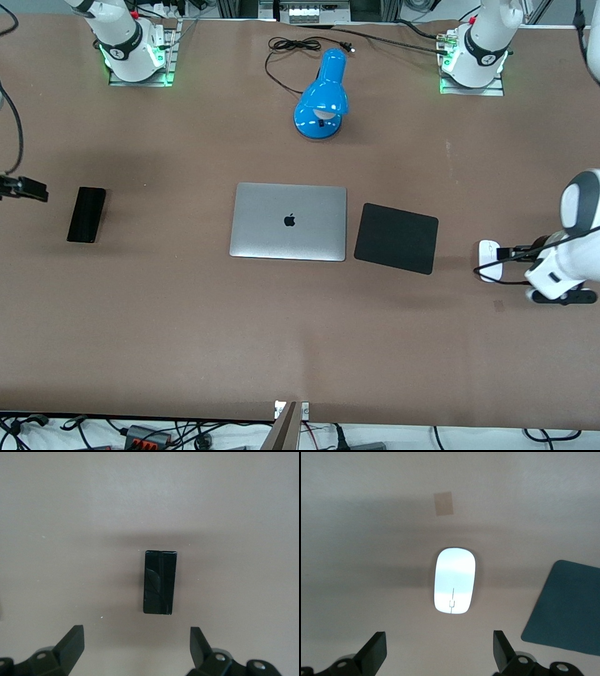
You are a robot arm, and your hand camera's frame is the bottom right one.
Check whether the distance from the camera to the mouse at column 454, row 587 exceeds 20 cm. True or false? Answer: True.
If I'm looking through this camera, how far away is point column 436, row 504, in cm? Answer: 24.9 cm.
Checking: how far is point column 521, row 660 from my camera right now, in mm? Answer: Somewhere near 103 mm.
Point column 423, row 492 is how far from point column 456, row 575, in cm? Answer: 12.6 cm or so.
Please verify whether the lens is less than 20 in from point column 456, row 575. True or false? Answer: True.
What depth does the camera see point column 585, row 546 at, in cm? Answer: Roughly 26.2 cm from the viewpoint.
